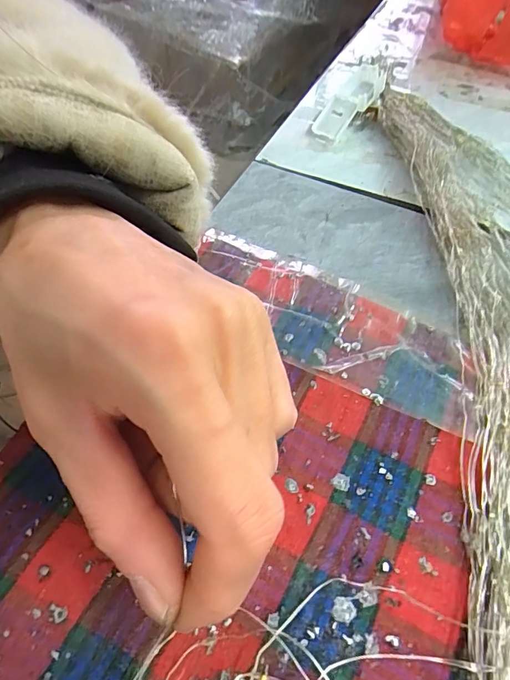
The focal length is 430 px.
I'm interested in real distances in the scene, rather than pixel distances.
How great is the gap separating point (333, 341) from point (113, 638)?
0.128 m

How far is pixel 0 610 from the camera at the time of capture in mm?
130

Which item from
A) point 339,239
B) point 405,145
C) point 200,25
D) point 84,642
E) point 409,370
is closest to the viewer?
point 84,642

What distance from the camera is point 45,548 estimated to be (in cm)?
13.9

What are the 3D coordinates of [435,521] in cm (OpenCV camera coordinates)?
(6.0, 6.1, 14.4)

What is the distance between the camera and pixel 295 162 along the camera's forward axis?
259 mm

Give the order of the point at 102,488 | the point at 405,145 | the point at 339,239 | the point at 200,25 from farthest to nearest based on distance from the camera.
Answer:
1. the point at 200,25
2. the point at 405,145
3. the point at 339,239
4. the point at 102,488

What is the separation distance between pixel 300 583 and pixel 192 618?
0.158 ft

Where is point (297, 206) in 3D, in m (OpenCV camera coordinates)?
(0.023, -0.073, 0.236)

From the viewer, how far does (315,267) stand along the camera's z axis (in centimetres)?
21.0

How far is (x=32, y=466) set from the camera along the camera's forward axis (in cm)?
15.4

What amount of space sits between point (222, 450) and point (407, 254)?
0.169m

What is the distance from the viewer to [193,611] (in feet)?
0.317

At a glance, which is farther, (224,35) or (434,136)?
(224,35)

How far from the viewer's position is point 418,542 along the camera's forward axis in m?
0.141

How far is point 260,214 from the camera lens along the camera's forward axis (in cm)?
23.4

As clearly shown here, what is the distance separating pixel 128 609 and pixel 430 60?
0.386 m

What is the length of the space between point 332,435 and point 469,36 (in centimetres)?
32.5

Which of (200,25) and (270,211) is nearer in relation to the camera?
(270,211)

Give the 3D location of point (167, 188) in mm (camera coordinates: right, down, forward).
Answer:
(-33, -57, 162)

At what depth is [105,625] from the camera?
129 mm

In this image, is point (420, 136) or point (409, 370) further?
point (420, 136)

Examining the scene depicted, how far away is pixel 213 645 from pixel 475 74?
374mm
